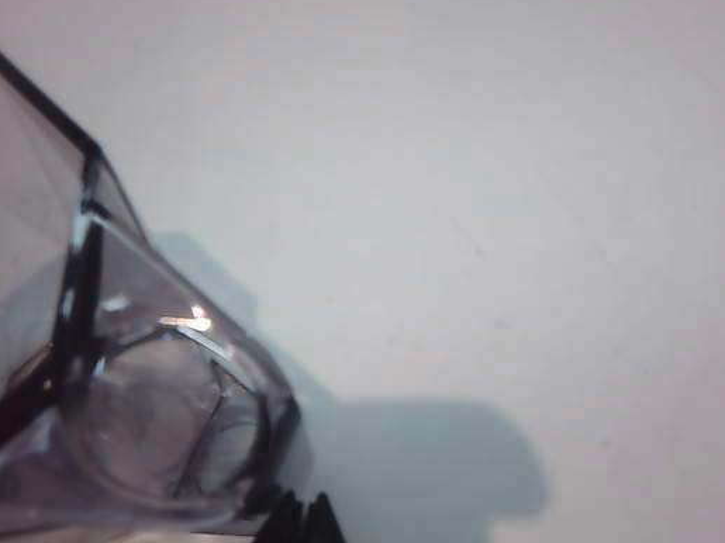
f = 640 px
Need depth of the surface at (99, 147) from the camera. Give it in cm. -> Approximately 21.6cm.
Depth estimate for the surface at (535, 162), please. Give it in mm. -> Approximately 209mm.
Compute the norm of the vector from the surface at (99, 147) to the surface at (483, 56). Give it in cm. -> Approximately 13.6cm.
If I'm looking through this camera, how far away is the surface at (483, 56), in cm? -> Approximately 22.8cm.
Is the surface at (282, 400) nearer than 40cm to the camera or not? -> Yep.
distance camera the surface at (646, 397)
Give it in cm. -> Approximately 17.6cm.
